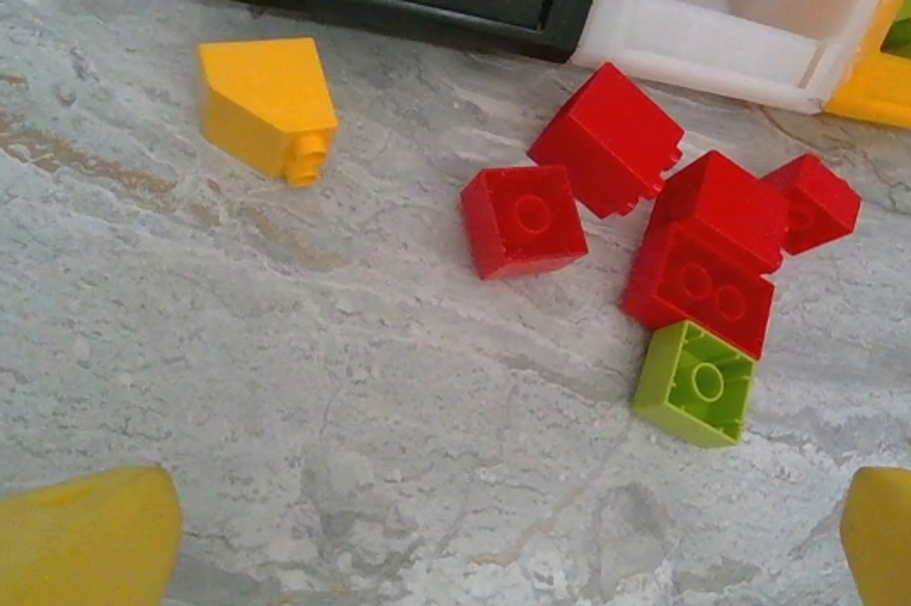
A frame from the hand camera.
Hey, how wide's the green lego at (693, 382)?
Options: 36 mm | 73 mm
36 mm
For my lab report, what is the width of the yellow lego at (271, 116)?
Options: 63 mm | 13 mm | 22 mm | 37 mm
37 mm
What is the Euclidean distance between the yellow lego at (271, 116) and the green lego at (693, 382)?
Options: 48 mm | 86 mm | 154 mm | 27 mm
154 mm
